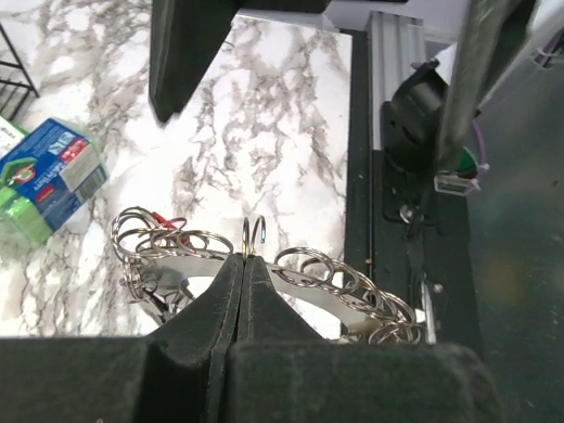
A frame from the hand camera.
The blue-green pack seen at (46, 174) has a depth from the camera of 43.9 centimetres.
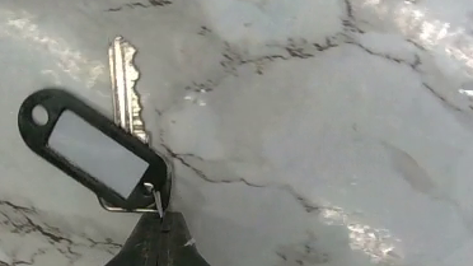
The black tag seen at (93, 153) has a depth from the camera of 15.1 centimetres.
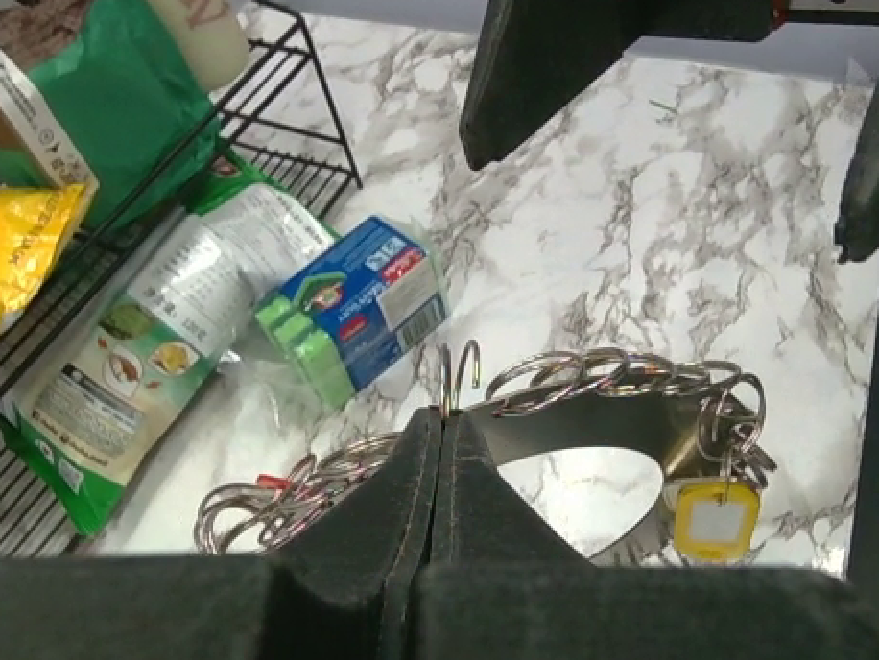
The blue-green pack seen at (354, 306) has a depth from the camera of 50.3 centimetres.
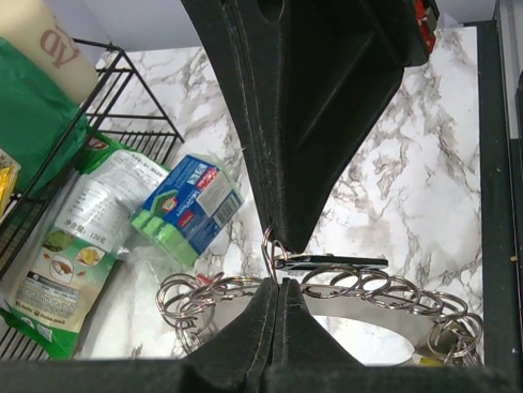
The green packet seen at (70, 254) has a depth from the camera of 47.0 centimetres.
